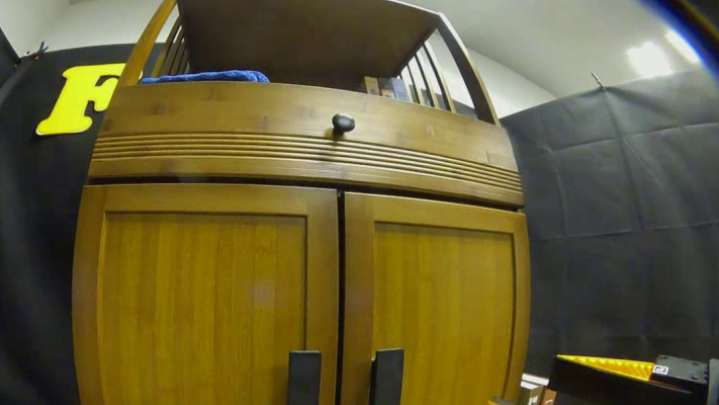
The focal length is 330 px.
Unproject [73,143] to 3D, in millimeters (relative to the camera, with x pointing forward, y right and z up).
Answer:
(603, -725, 233)

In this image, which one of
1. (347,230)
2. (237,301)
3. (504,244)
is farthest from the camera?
(504,244)

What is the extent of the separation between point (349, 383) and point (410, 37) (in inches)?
33.13

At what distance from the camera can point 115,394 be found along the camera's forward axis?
0.626 ft

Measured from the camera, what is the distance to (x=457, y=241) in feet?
1.249

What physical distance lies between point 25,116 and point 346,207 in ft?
3.284

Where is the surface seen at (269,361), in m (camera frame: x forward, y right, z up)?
(0.263, -0.080, -0.171)

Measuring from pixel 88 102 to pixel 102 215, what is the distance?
0.741 meters

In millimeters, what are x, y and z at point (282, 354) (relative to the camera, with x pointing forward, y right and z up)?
(270, -69, -164)

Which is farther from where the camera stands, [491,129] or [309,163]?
[491,129]

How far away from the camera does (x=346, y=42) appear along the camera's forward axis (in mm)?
747

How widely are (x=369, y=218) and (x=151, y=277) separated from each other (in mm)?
234

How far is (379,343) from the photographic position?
30.9cm

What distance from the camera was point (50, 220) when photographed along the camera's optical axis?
0.520m

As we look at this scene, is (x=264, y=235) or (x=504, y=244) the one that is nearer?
(x=264, y=235)

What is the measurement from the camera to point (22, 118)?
0.535 metres

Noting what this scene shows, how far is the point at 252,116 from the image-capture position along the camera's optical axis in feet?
1.151

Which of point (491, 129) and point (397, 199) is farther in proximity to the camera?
point (491, 129)

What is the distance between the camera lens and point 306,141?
14.18 inches

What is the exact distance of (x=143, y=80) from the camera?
368 millimetres

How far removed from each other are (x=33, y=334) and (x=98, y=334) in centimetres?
58.5

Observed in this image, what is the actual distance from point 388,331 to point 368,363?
0.045 m

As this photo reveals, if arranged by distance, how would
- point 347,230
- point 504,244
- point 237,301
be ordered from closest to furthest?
point 237,301 → point 347,230 → point 504,244
